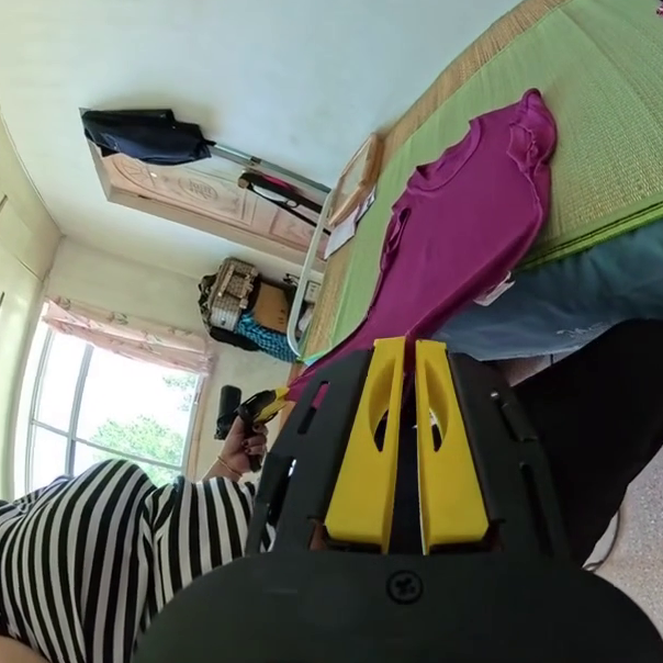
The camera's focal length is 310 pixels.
Along the camera's viewing axis, pixel 236,367 is 310 centimetres out.
Depth-wise, of pixel 415,624 and pixel 173,153, the nearer is pixel 415,624.
The scene depth at pixel 204,400 is 298 centimetres.
From the viewpoint, pixel 156,371 is farther than pixel 568,258 by approximately 264 centimetres.
Measured point to point, pixel 156,371 and pixel 236,367 are 85 centimetres apart.
The distance from the camera to pixel 339,200 is 135 centimetres.
The real-world distance between pixel 173,153 and pixel 339,200 is approximately 91 centimetres.
The straight-line distance between pixel 204,400 and pixel 415,624 is 328 centimetres.
